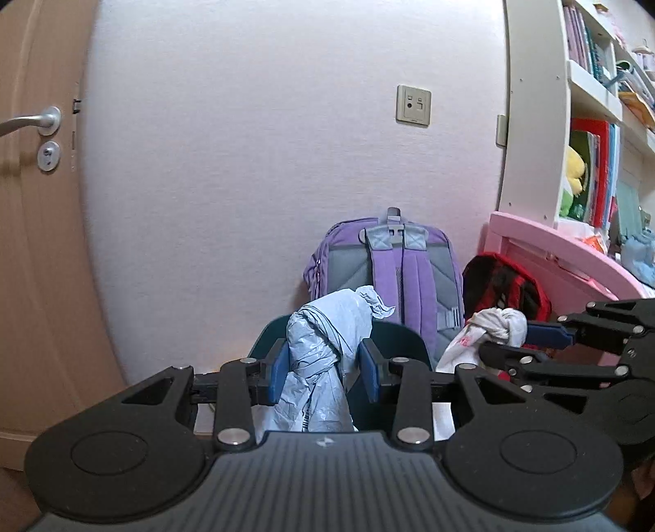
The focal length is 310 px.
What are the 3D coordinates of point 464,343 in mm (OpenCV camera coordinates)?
(95, 47, 189)

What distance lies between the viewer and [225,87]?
1.667 ft

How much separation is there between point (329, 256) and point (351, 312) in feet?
1.42

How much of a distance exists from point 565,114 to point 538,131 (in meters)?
0.10

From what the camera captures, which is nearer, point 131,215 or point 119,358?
point 131,215

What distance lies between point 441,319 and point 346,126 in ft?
1.48

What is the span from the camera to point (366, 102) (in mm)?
575

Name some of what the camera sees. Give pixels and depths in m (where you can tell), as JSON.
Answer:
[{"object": "desk", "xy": [553, 253], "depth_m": 0.509}, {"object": "wall", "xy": [266, 163], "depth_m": 0.588}, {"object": "backpack", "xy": [414, 278], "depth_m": 0.591}, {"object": "smaller bag", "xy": [508, 286], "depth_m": 0.597}, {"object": "door", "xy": [37, 245]}]

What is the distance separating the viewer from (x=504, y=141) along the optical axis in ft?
2.16

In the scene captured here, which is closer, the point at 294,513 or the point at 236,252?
the point at 294,513

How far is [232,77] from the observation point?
502 mm

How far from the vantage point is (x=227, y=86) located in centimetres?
50.8

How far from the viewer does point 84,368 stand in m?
0.50

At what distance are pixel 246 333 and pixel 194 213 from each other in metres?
0.32

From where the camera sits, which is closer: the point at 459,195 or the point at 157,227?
the point at 157,227

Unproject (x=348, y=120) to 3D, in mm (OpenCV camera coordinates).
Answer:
(52, -319, 585)

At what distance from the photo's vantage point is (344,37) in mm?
507

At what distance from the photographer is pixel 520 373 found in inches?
5.50
